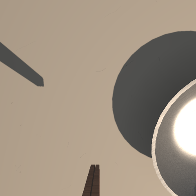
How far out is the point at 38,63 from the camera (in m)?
0.169

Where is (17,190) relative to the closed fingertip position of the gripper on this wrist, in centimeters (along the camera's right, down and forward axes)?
(-9.8, 6.8, 9.8)

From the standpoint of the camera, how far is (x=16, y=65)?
17.1 cm

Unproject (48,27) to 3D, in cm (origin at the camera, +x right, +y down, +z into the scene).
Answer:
(-4.8, -6.8, 16.0)

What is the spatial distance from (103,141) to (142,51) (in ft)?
0.340

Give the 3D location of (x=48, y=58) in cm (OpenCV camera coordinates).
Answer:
(-5.0, -3.9, 16.7)

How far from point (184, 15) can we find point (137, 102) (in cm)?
9.1

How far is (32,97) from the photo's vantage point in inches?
7.00

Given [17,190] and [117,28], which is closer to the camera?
[117,28]

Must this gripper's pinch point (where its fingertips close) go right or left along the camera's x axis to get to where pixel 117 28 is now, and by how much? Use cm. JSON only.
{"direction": "right", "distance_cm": 2.0}

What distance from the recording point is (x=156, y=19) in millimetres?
149

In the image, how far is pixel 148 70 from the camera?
0.525ft

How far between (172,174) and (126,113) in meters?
0.073

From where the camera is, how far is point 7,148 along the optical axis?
195 mm

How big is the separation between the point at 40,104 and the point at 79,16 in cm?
9.8

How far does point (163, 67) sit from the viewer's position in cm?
15.8

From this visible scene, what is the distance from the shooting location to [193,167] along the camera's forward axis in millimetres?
169

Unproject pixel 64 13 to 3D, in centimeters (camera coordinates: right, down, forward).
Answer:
(-3.2, -8.0, 15.6)

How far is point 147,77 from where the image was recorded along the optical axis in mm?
162

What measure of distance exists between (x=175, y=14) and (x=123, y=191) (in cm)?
19.8
